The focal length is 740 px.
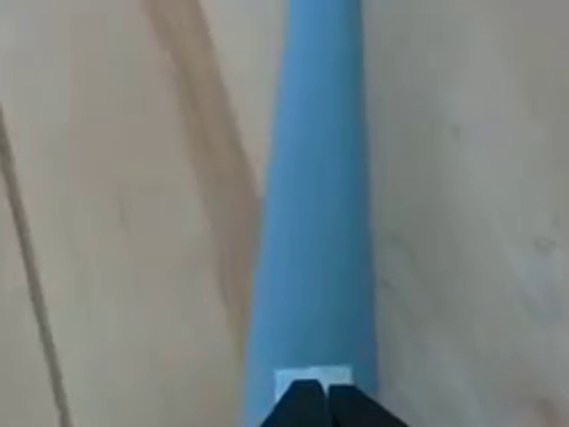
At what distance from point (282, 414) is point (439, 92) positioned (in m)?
0.072

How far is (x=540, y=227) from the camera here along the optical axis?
0.128 m

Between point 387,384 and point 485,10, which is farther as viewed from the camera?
point 485,10

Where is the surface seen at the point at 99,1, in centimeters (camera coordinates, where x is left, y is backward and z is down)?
(3.6, -14.8, -4.1)

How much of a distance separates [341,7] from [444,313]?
59mm

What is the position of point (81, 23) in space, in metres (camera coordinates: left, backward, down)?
(0.040, -0.147, -0.037)

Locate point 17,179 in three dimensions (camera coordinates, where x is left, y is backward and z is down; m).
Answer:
(0.050, -0.137, -0.006)

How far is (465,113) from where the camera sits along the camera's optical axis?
0.136 metres

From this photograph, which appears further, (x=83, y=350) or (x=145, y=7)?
(x=145, y=7)

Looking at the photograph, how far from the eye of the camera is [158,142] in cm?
13.7

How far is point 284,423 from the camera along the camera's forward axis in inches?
3.49

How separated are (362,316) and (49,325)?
0.178 feet

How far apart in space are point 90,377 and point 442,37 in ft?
0.290

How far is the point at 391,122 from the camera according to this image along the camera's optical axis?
0.447 ft

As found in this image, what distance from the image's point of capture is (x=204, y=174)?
13.5 centimetres

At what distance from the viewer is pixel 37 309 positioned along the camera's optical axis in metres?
0.128

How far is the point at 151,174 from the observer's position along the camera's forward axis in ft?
0.444

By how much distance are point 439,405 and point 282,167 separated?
0.159 ft

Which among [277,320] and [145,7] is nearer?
[277,320]

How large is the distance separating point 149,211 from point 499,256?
0.061 metres

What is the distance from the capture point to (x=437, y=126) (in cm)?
13.5
